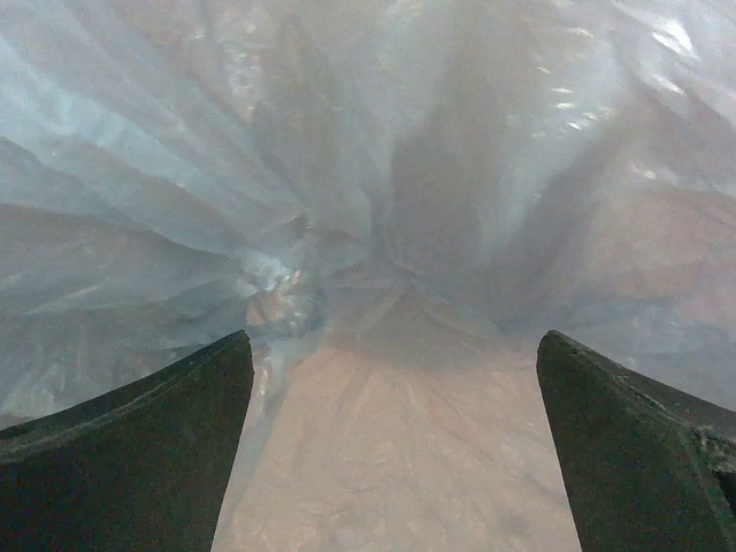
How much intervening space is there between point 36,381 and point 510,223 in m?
0.283

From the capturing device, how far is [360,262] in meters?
0.268

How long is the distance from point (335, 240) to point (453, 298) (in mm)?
72

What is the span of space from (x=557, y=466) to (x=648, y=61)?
9.10 inches

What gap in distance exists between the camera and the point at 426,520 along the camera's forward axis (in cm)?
31.8

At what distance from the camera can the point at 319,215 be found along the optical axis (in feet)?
0.853

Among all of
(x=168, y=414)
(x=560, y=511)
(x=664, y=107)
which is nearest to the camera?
(x=168, y=414)

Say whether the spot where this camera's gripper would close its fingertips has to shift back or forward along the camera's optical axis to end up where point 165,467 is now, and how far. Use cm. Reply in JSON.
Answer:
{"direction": "back", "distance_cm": 5.2}

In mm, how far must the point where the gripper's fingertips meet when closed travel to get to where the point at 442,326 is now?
132

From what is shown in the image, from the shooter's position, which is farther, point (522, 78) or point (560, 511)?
point (560, 511)

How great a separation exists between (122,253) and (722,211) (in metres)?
0.316

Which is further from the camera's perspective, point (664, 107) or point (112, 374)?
point (112, 374)

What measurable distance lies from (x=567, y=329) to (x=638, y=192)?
0.081m

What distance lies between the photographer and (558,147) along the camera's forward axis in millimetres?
242

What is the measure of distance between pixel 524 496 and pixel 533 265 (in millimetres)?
153

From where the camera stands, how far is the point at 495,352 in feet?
0.912

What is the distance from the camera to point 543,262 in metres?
0.260

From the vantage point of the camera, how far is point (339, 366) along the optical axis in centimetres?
28.9

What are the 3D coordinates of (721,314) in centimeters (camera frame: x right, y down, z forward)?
(19.5, 2.1, 26.1)

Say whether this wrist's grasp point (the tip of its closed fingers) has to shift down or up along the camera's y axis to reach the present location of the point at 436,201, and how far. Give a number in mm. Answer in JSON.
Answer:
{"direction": "up", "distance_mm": 58}

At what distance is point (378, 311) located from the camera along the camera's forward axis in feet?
0.911

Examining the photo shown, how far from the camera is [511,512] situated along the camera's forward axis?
1.021ft

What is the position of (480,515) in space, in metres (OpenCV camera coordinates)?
(0.073, 0.155, 0.314)

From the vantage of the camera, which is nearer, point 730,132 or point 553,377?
point 553,377

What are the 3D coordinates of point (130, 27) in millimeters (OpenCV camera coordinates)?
(-111, -117, 240)

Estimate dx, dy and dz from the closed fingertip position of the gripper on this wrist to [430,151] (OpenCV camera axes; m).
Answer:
(0.023, -0.082, 0.098)

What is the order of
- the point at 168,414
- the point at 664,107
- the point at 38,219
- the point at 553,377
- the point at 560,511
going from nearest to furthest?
1. the point at 168,414
2. the point at 553,377
3. the point at 664,107
4. the point at 38,219
5. the point at 560,511
